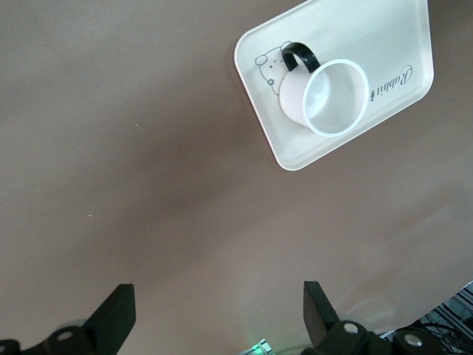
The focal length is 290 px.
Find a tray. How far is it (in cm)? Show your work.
Pixel: (287, 151)
Edge pixels: (255, 110), (428, 20)
Size in the image = sqrt((428 - 255)^2 + (110 - 20)^2) = 195 px
Actual size ≈ 30.7 cm
Depth = focal length * actual size / size in the image = 290 * 30.7 / 195 = 45.7 cm
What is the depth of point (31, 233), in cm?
39.1
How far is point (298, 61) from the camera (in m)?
0.401
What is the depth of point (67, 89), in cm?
34.1
